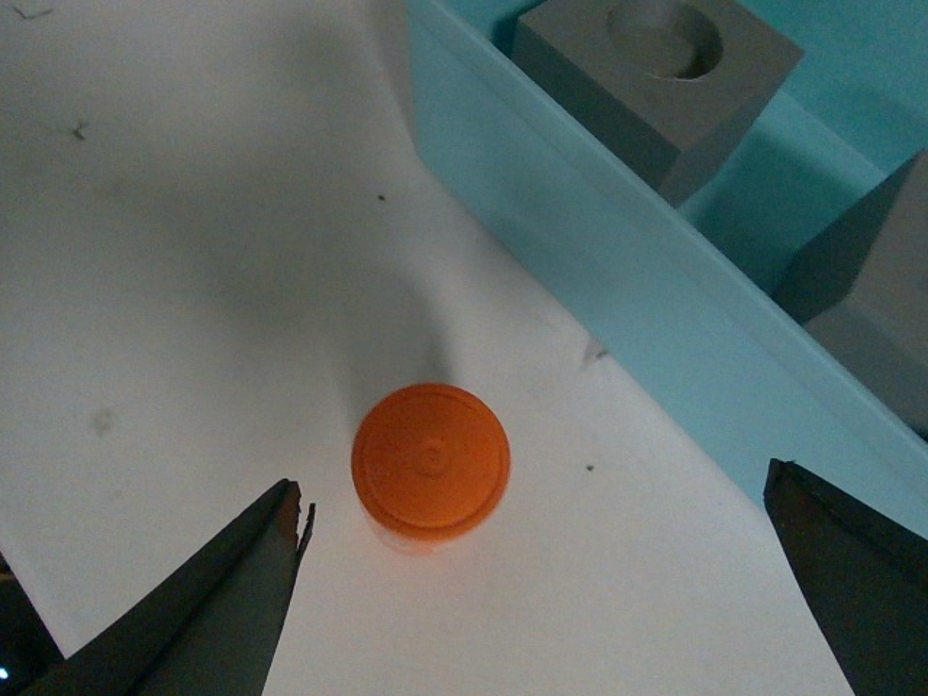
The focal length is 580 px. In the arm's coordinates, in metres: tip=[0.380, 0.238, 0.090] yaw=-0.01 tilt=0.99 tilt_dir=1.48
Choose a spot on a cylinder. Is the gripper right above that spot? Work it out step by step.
Cylinder: at (431, 464)
Going straight down, the gripper lands at: (461, 541)
Offset right in the picture ≈ -0.010 m
Offset up in the picture ≈ 0.021 m
Picture right, in the arm's axes = (cos(yaw), sin(yaw)) = (cos(-0.01), sin(-0.01)) = (1.000, -0.010)
Picture up, in the arm's axes = (-sin(yaw), cos(yaw)) = (0.010, 1.000)
Move = offset right × picture right + offset up × picture up = -0.010 × (1.000, -0.010) + 0.021 × (0.010, 1.000) = (-0.010, 0.021) m
New position = tip + move = (0.380, 0.238) + (-0.010, 0.021) = (0.370, 0.259) m
Distance to move = √((-0.010)² + 0.021²) = 0.023 m
Lined up (within 0.02 m)? 0.023 ≥ 0.02, so no
